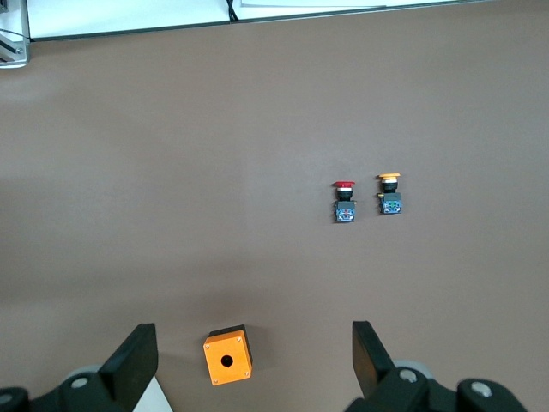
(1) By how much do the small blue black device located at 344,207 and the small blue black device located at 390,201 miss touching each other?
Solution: about 0.05 metres
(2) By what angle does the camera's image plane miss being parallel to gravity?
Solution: about 89°
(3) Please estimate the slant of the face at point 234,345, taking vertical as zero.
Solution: about 88°
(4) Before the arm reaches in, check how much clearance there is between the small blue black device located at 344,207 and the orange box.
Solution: about 0.27 metres
